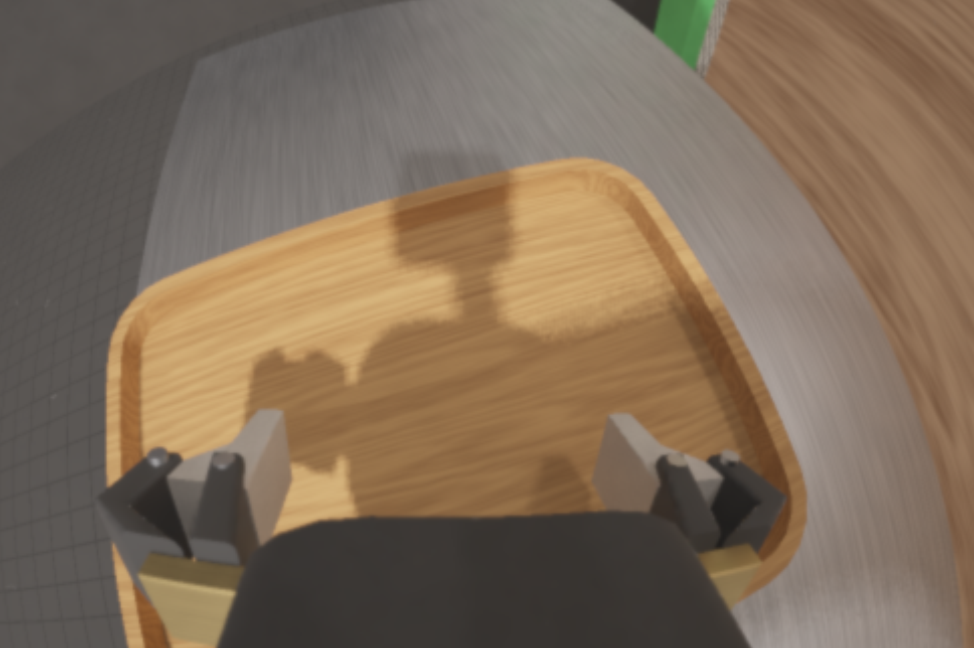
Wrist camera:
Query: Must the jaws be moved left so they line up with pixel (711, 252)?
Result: No
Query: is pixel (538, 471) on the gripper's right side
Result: Yes
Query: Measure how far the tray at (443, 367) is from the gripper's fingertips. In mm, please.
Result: 38mm
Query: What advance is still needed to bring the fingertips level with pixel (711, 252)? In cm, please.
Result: 6.3cm
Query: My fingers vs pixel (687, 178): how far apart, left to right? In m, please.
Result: 0.115m right
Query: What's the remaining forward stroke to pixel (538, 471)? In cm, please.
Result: 1.1cm
